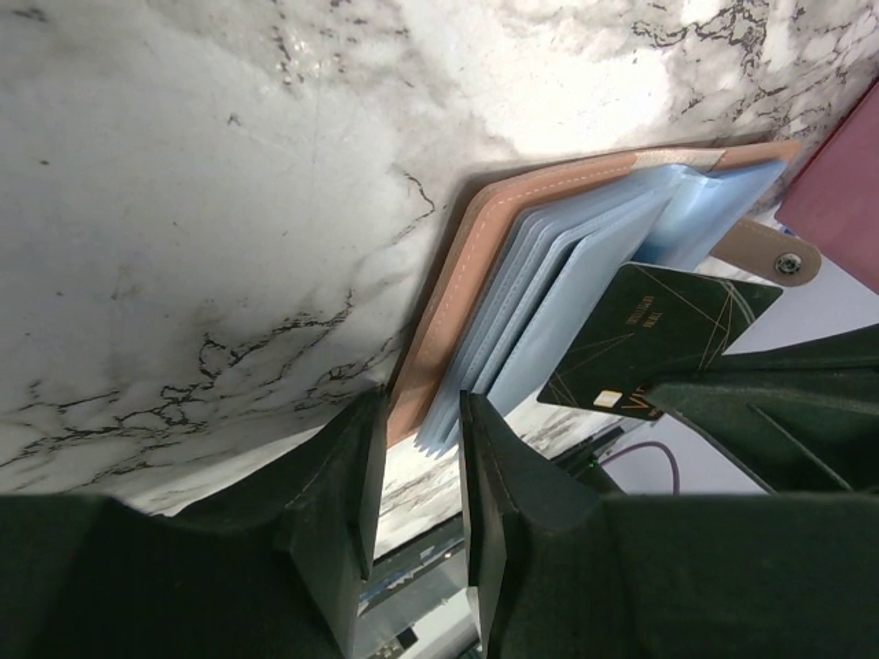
The dark VIP card — left of the gripper or not? (yes/no)
no
how far forward along the gripper's pointing direction is the dark VIP card relative to the finger tips
[centimetres] Leave out the unit.
4.2
